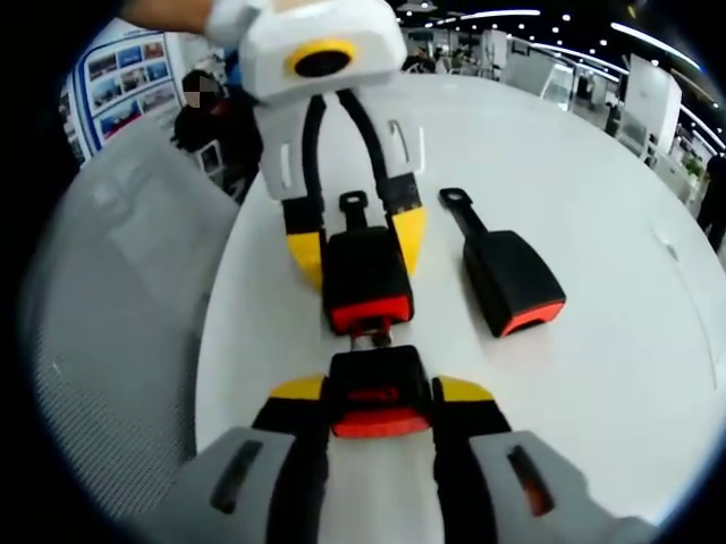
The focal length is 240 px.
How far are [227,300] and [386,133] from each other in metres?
0.177

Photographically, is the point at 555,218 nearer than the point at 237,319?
No

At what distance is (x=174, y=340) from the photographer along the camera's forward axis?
0.498ft

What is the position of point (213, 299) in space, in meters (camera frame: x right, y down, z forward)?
(-0.144, 0.021, 0.181)

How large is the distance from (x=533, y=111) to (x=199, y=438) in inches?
40.67

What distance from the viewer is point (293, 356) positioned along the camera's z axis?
14.5cm

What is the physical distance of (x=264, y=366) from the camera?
5.57 inches

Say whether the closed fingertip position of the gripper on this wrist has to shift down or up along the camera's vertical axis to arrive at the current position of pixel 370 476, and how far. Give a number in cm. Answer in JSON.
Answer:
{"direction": "down", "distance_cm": 4.6}

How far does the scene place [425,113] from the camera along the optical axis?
434 millimetres

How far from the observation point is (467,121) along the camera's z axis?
0.397m

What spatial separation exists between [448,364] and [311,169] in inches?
5.71

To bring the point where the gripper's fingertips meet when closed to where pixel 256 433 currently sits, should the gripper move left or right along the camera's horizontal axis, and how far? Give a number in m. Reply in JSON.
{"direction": "left", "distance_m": 0.042}

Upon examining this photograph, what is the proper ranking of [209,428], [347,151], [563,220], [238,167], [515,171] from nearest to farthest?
[209,428] → [563,220] → [515,171] → [347,151] → [238,167]

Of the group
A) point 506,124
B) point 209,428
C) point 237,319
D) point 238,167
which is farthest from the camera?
point 238,167

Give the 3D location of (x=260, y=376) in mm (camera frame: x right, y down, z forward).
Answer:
(-76, 67, 137)

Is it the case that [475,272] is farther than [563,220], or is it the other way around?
[563,220]

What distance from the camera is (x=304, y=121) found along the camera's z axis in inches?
4.49

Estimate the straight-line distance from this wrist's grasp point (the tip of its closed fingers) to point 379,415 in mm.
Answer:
29

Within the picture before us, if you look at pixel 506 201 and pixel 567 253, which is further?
pixel 506 201

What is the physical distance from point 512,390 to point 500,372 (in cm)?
1.4

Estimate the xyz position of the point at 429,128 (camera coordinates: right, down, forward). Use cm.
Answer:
(10.0, -26.8, 36.7)

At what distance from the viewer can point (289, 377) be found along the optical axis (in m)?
0.136

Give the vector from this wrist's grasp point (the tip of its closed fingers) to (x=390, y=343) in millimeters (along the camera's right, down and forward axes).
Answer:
(5, -24, 7)

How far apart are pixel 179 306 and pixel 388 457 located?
21.3 cm

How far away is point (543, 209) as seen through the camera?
0.211m

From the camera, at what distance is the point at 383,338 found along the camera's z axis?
0.436ft

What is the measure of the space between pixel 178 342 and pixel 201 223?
13.1cm
